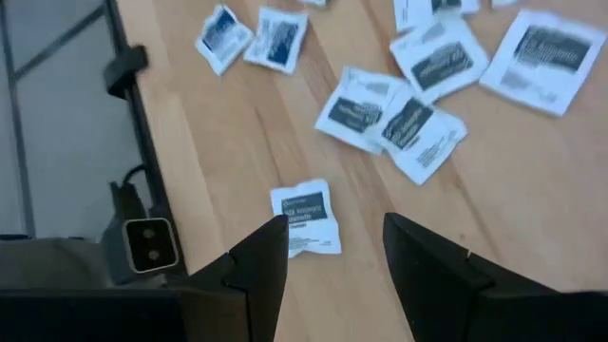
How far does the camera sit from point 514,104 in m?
0.193

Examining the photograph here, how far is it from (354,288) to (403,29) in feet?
0.619

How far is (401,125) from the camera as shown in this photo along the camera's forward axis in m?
0.213

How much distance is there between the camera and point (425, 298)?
0.250 feet

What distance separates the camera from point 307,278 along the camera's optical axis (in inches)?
9.02

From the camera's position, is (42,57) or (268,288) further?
(42,57)

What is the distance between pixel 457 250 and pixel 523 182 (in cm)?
14.9

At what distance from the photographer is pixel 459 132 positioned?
201mm

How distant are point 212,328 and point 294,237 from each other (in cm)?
19.3

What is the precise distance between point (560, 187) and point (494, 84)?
74 mm

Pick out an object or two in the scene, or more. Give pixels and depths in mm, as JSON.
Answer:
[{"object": "small flat white square packet", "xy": [306, 218], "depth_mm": 231}]

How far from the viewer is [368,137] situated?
0.723ft

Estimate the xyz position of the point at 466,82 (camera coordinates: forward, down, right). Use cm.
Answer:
(20.2, -6.0, 10.9)

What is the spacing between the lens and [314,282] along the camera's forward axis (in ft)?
0.744

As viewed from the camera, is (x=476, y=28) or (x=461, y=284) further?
(x=476, y=28)

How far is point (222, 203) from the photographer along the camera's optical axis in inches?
10.36

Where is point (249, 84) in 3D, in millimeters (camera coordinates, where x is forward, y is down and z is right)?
(266, -77, -47)

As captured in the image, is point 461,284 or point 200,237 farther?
point 200,237
